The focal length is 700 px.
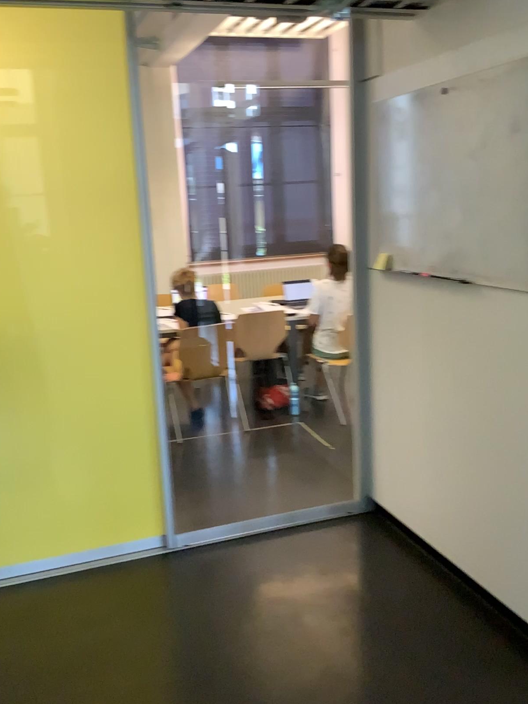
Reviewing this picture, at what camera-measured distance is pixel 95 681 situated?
2.46 m

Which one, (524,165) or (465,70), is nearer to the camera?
(524,165)

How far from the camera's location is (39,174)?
9.56 feet

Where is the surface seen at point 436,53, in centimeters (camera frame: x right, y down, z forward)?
(66, -114, 265)

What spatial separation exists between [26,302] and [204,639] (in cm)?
157

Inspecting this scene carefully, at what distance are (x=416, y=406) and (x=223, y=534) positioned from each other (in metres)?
1.13

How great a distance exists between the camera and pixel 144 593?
3.00m

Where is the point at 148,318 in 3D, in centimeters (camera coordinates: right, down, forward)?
(-54, -15, 320)

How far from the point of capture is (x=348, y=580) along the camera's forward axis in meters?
3.02

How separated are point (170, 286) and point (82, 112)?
6.17 ft

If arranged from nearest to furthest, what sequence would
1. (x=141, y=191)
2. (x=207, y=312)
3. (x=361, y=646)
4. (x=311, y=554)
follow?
(x=361, y=646)
(x=141, y=191)
(x=311, y=554)
(x=207, y=312)

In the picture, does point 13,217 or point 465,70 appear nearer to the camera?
point 465,70

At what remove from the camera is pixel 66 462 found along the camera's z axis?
3.20m

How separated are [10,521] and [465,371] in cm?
211

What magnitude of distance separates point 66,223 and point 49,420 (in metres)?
0.88

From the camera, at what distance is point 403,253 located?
3027 mm

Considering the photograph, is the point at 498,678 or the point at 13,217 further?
the point at 13,217

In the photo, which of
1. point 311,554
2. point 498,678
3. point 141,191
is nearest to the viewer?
point 498,678

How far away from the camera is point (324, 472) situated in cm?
422

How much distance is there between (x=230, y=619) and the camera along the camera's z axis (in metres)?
2.78

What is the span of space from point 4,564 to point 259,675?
1.40 m

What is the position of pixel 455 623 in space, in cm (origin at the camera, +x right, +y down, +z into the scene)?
(74, 104, 271)

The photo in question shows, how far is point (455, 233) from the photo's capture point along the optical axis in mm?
2641
